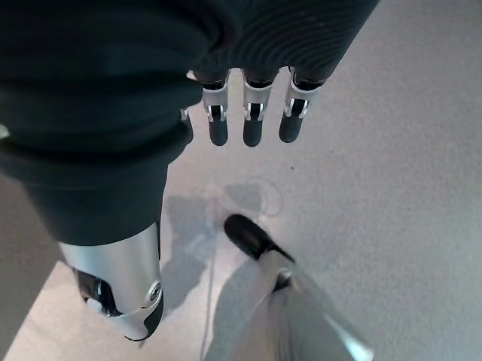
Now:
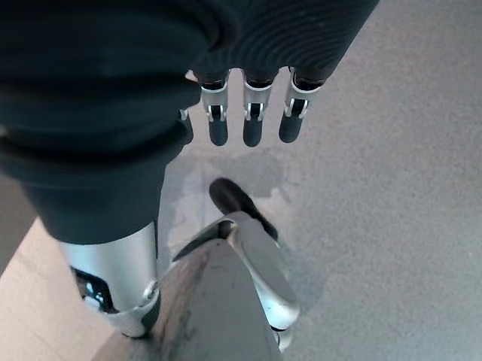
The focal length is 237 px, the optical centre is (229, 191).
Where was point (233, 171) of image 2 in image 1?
[243, 206]
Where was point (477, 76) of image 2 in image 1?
[441, 101]
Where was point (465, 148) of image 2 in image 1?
[444, 163]
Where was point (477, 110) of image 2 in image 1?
[448, 129]
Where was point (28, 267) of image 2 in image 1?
[40, 333]
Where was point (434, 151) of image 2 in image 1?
[418, 169]
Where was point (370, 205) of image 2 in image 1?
[373, 223]
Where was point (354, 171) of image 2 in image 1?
[353, 194]
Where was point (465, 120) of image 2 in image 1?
[439, 139]
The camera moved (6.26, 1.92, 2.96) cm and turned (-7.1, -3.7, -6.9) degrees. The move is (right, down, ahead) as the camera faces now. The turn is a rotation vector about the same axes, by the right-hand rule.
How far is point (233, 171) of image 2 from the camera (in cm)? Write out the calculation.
Same point in image 1: (243, 206)
Lens distortion: small
With the camera's turn undone = (243, 206) rotated by (7.1, 3.7, 6.9) degrees = (258, 179)
Shift in x = 258 - 233 = 25 px
Pixels from centre = 258 - 229 = 29 px
Depth = (focal length · move right - pixels from centre · move ahead) / shift = (237 · 6.26 - 29 · 2.96) / 25 = (1483.62 - 85.84) / 25 = 1397.78 / 25 = 55.9 cm
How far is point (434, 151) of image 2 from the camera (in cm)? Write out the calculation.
Same point in image 1: (418, 169)
Lens distortion: small
With the camera's turn undone = (418, 169) rotated by (7.1, 3.7, 6.9) degrees = (451, 163)
Shift in x = 451 - 434 = 17 px
Pixels from centre = 451 - 229 = 222 px
Depth = (focal length · move right - pixels from centre · move ahead) / shift = (237 · 6.26 - 222 · 2.96) / 17 = (1483.62 - 657.12) / 17 = 826.5 / 17 = 48.6 cm
